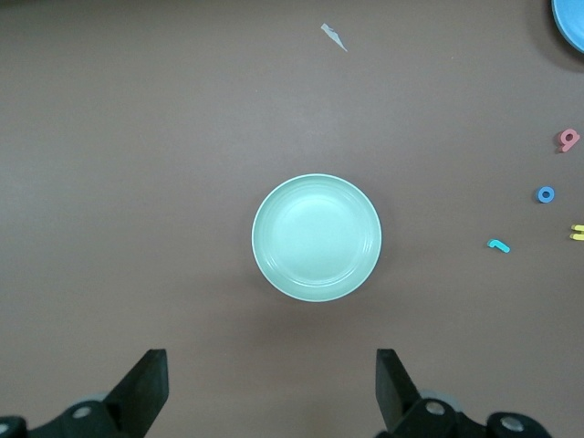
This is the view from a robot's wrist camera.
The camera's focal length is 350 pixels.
With respect to the fingers, the green plate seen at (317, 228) is located on the right.
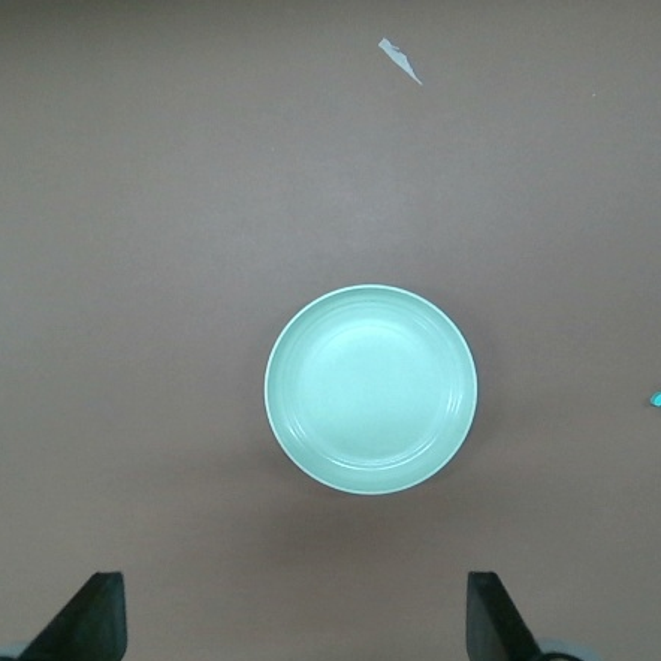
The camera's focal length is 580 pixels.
With respect to the fingers, the green plate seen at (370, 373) is located on the right.
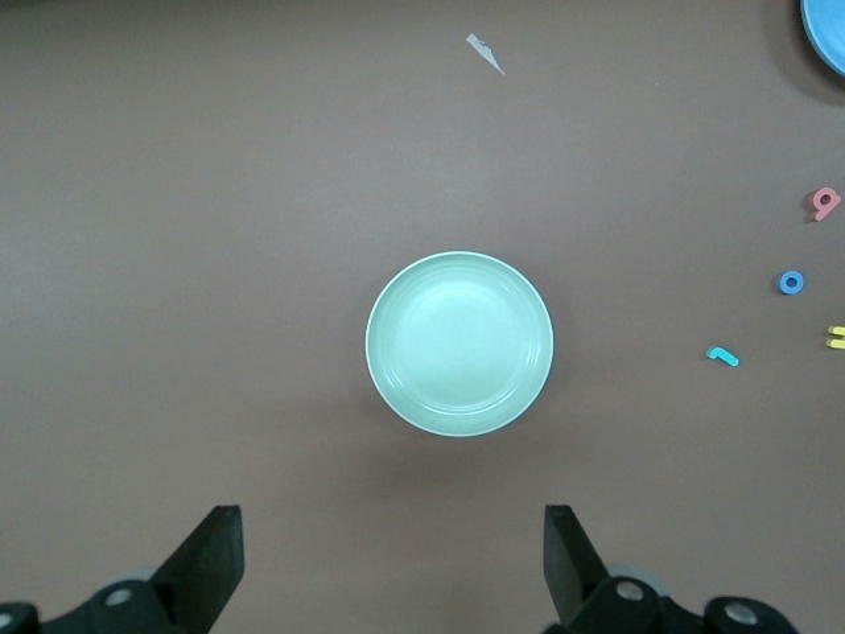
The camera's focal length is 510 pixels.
With respect to the fingers, the green plate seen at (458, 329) is located on the right.
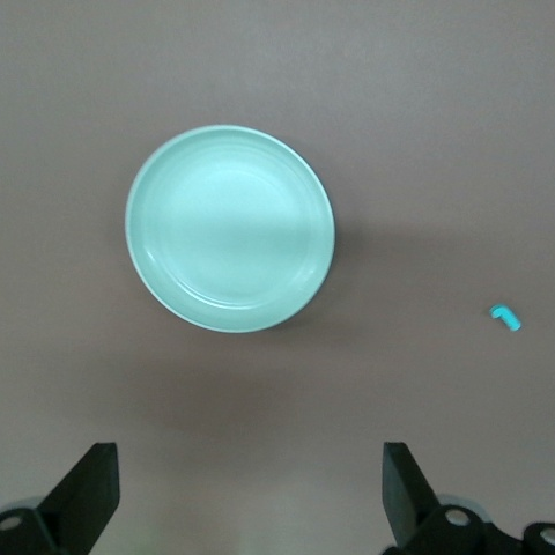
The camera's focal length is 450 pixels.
With respect to the fingers, the green plate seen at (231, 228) is located on the left.
